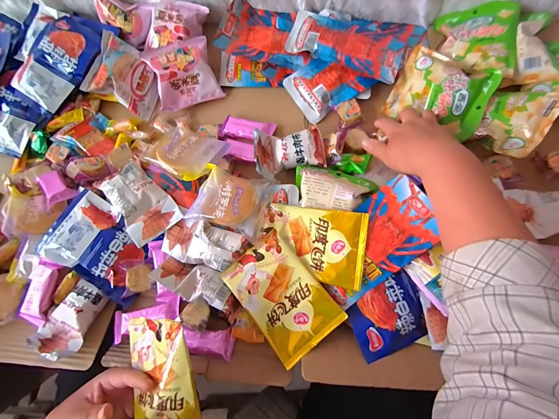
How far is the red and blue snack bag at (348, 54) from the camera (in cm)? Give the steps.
Edges: (292, 27), (402, 62)
True size ≈ 20.5 cm
Size in pixels = sqrt((402 - 292)^2 + (62 - 27)^2) = 115 px
Focal length ≈ 280 px
Distance = focal length * true size / size in pixels = 280 * 20.5 / 115 = 49.9 cm
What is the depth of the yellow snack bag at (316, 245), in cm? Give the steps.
Edges: (267, 225), (368, 225)
True size ≈ 14.1 cm
Size in pixels = 368 - 267 = 101 px
Distance = focal length * true size / size in pixels = 280 * 14.1 / 101 = 39.1 cm
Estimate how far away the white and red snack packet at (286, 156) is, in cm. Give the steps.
Edges: (254, 153), (325, 154)
True size ≈ 11.7 cm
Size in pixels = sqrt((325 - 254)^2 + (154 - 153)^2) = 71 px
Distance = focal length * true size / size in pixels = 280 * 11.7 / 71 = 46.1 cm
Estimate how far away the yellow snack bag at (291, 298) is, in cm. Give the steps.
Edges: (243, 253), (318, 343)
True size ≈ 15.9 cm
Size in pixels = sqrt((318 - 243)^2 + (343 - 253)^2) = 117 px
Distance = focal length * true size / size in pixels = 280 * 15.9 / 117 = 38.1 cm
